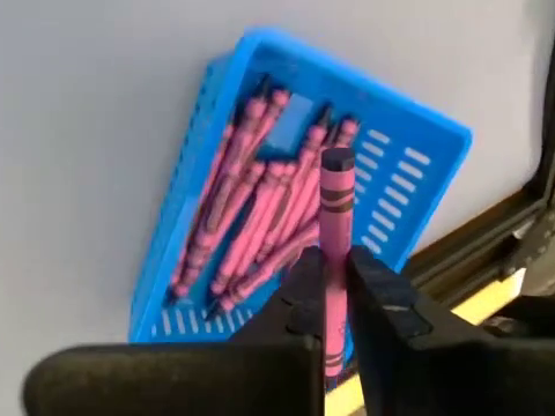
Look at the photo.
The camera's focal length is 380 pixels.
Operator: How far off is the spot at column 343, row 162 from whoever took this picture?
Robot: around 0.089 metres
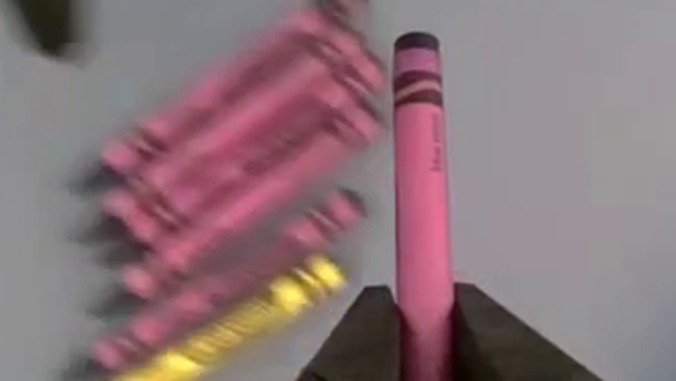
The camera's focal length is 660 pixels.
Operator: How far off is the spot at column 522, row 353 from whoever took this picture?
Robot: around 0.078 metres
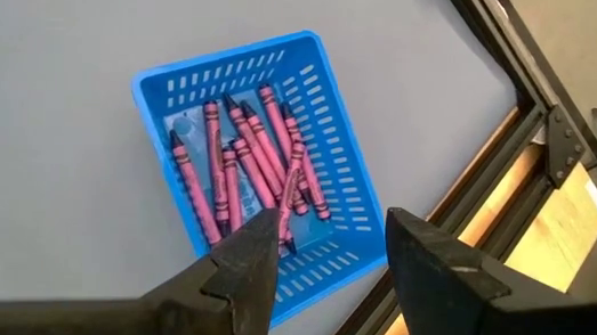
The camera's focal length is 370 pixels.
Operator: How far off is the spot at column 497, row 235 from whoever took this picture?
Robot: around 0.334 metres
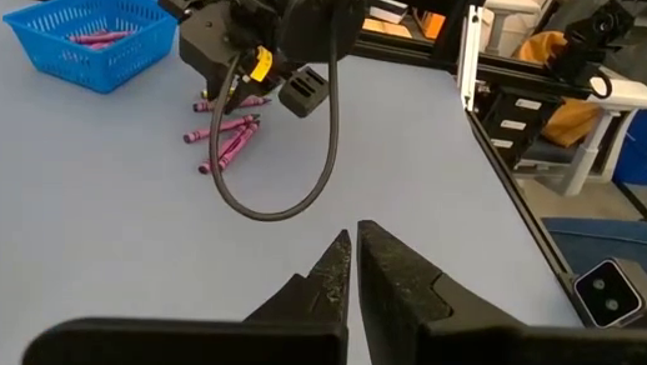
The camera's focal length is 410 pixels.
Operator: How far off is the spot at column 391, row 178 from whoever took this picture?
Robot: around 0.427 metres
